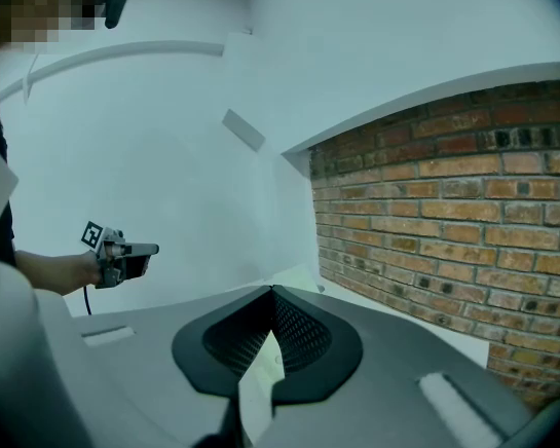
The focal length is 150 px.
**Question:** For this image, is the spot at [287, 282] less than 40 cm away from the camera? Answer yes or no.
**Answer:** No

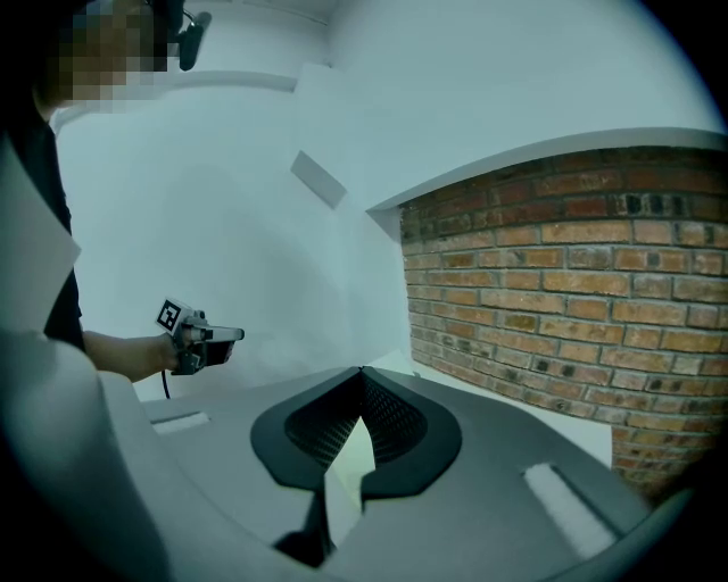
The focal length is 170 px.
**Question:** For this image, is the spot at [224, 333] less than 45 cm away from the camera? Answer yes or no.
**Answer:** Yes

